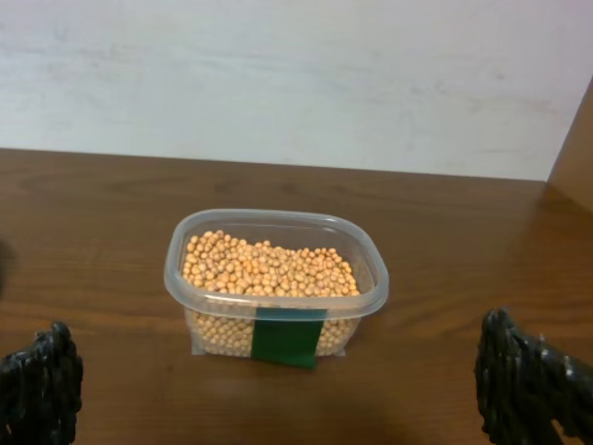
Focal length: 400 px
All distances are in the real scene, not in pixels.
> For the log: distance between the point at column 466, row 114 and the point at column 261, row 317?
about 540 mm
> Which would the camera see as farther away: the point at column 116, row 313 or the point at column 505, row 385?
the point at column 116, row 313
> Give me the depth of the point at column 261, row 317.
about 254 mm
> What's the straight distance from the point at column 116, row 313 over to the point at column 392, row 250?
about 300 mm
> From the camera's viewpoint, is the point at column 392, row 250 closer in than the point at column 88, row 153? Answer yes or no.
yes
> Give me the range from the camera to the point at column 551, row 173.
about 731 mm
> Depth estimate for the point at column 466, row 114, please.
about 649 mm
